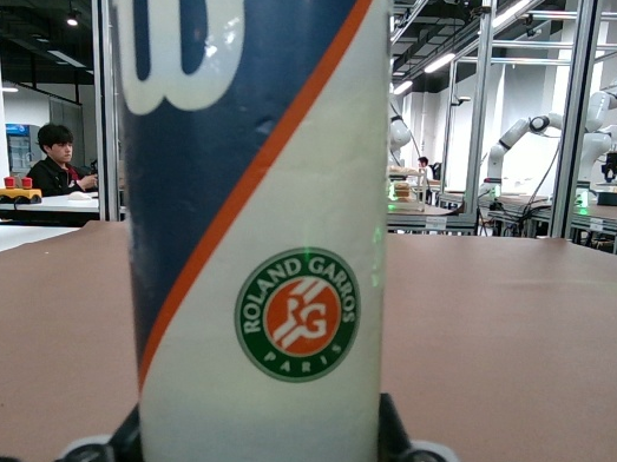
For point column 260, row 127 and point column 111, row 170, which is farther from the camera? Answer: My answer is point column 111, row 170.
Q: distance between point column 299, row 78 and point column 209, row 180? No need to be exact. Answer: About 3 cm.
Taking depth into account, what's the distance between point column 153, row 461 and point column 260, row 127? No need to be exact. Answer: That's roughly 8 cm.
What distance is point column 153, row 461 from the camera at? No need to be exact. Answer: It's 11 cm away.
